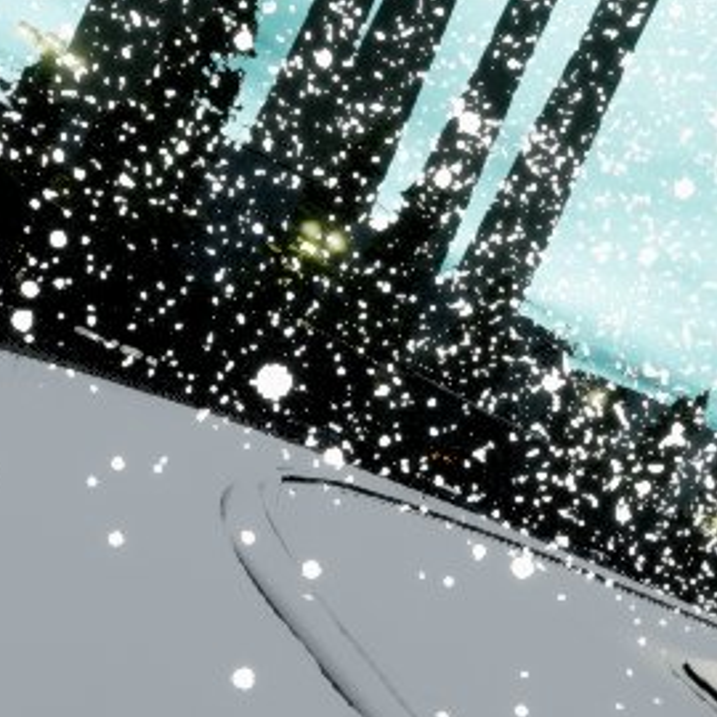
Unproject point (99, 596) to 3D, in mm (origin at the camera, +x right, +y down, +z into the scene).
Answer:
(-2194, 2011, 6769)

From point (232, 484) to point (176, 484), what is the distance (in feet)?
9.12

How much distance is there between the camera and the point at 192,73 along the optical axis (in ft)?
151

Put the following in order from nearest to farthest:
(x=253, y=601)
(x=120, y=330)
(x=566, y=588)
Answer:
(x=253, y=601), (x=566, y=588), (x=120, y=330)

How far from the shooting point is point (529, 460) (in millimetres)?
46317

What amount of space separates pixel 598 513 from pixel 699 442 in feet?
107

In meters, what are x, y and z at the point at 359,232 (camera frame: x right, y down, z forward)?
(-0.21, -7.38, 55.69)

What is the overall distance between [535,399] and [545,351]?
12.6ft

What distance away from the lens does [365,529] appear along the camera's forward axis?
2097 cm

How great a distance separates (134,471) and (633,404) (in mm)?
70009

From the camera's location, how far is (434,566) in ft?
66.1

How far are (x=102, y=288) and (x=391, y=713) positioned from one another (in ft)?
91.2

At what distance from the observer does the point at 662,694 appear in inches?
679

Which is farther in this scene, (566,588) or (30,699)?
(566,588)

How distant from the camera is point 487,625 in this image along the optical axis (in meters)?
15.7

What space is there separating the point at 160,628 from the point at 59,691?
192 centimetres

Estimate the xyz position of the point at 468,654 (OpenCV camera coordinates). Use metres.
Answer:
(1.65, 4.48, 12.47)

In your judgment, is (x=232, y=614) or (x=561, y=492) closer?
(x=232, y=614)

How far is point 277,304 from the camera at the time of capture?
46384 mm

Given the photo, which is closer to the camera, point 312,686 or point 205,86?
point 312,686

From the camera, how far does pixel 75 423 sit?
14.8m

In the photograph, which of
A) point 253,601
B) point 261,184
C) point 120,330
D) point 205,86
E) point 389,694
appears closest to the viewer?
point 389,694

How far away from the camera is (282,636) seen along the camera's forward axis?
319 inches
